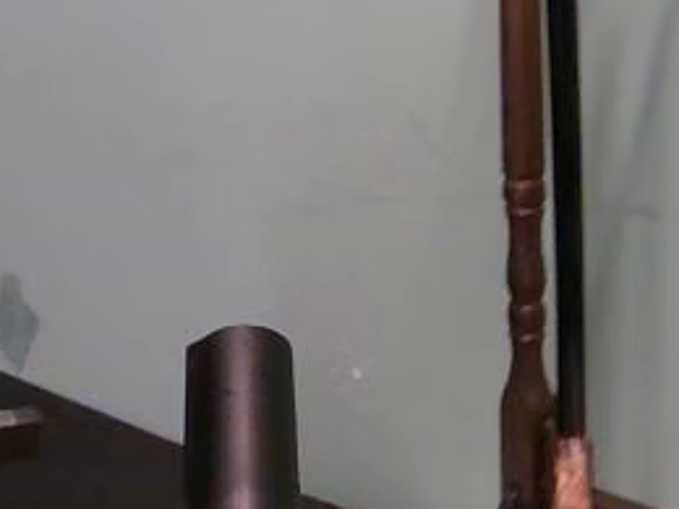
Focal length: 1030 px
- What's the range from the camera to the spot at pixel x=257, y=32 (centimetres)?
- Approx. 53.2 cm.
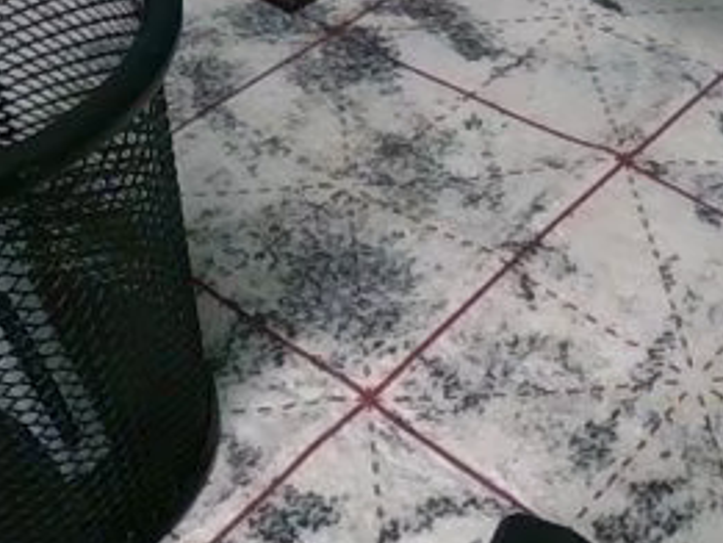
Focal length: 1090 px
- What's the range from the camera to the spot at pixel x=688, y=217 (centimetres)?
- Approx. 27.1 cm.
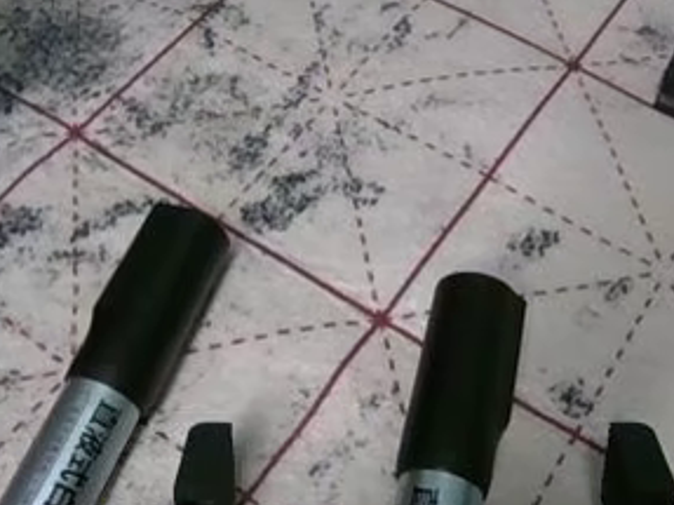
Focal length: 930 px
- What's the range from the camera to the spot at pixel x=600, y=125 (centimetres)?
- Approx. 24.8 cm.
